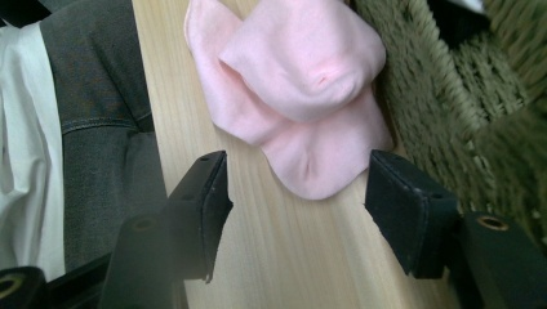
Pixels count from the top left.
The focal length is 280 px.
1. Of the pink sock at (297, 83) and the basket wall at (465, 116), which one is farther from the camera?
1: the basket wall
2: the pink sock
2
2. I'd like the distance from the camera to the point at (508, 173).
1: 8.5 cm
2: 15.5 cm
1
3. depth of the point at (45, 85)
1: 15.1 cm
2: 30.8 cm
2
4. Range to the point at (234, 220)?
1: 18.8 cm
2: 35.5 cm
1
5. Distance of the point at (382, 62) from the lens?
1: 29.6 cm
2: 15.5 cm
2
